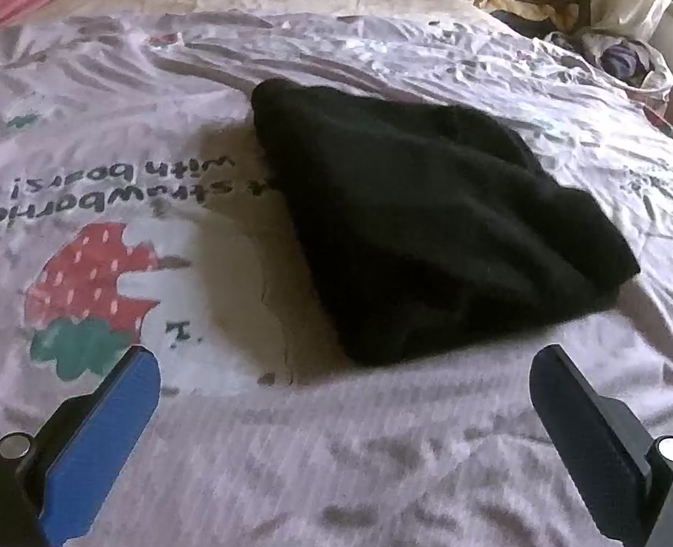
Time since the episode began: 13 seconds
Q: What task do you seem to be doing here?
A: Handling or folding cloth on a bed
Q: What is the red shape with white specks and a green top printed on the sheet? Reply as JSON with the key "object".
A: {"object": "strawberry"}
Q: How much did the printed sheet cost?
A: Can't tell from the photo
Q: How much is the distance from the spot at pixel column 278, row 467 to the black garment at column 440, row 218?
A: 0.147 m
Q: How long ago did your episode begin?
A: The episode began 13 seconds ago.
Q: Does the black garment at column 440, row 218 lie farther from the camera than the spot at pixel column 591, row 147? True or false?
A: false
